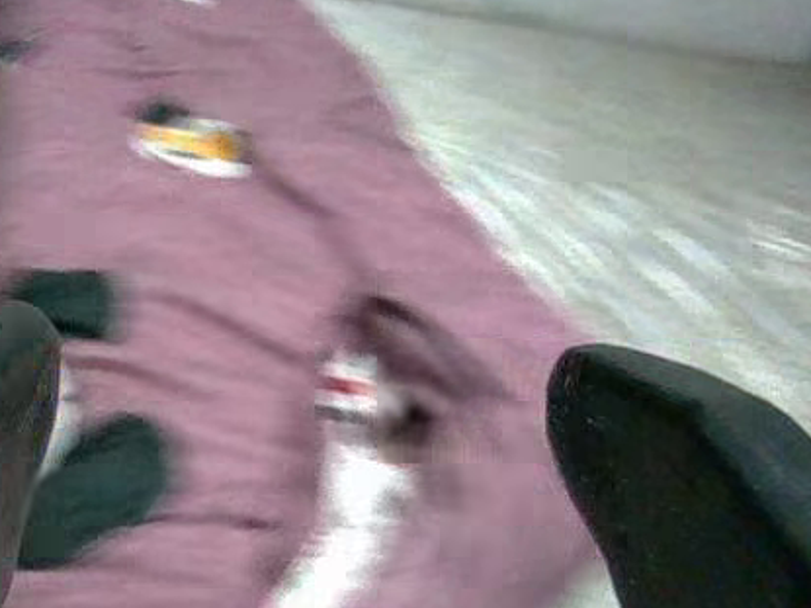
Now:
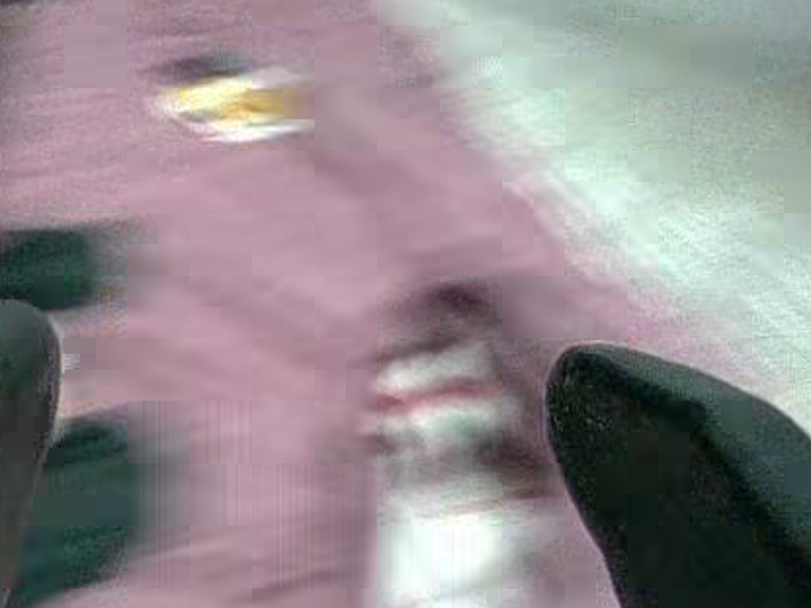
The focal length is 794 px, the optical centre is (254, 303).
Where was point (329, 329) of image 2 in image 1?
[294, 336]
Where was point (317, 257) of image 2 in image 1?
[282, 276]
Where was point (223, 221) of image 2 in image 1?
[203, 251]
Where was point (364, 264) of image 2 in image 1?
[321, 279]
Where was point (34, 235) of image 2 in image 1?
[49, 274]
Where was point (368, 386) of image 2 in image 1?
[327, 379]
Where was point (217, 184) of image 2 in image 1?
[195, 218]
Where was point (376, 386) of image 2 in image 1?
[333, 378]
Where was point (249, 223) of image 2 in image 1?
[224, 251]
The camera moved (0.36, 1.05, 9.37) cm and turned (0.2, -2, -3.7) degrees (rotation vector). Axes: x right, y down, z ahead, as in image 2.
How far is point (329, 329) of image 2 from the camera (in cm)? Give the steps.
Same point in image 1: (294, 336)
Lens distortion: small
Corrected for the turn = (294, 336) rotated by (-0.2, 2, 3.7) degrees = (320, 342)
Disparity in y = 342 - 329 = 13 px
Pixels from centre = 342 - 303 = 39 px
Depth = (focal length * move down - pixels from centre * move ahead) / disparity = (794 * 1.05 - 39 * 9.37) / 13 = (833.7 - 365.43) / 13 = 468.27 / 13 = 36.0 cm
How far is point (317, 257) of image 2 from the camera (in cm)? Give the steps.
Same point in image 1: (282, 276)
Lens distortion: small
Corrected for the turn = (282, 276) rotated by (-0.2, 2, 3.7) degrees = (311, 281)
Disparity in y = 281 - 257 = 24 px
Pixels from centre = 281 - 303 = -22 px
Depth = (focal length * move down - pixels from centre * move ahead) / disparity = (794 * 1.05 - (-22) * 9.37) / 24 = (833.7 - (-206.14)) / 24 = 1039.84 / 24 = 43.3 cm
